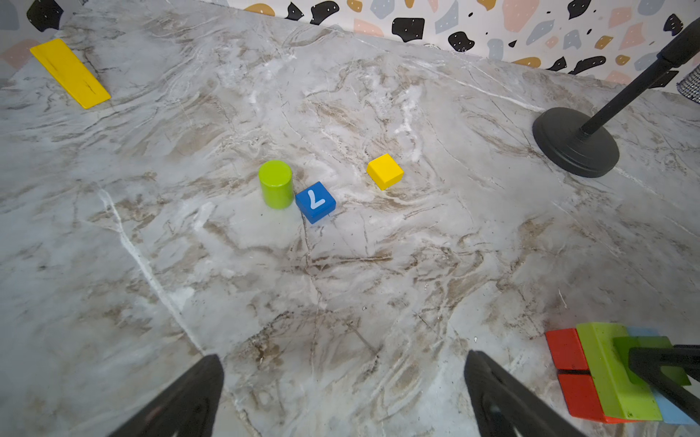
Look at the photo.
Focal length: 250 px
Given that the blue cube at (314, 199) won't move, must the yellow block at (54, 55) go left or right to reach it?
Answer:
Right
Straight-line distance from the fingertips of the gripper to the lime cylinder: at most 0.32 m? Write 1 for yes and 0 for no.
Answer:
1
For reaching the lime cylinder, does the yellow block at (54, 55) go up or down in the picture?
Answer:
Down
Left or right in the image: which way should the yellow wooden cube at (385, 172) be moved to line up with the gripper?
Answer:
Left
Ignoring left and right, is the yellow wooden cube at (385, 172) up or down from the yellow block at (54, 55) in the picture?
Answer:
Down
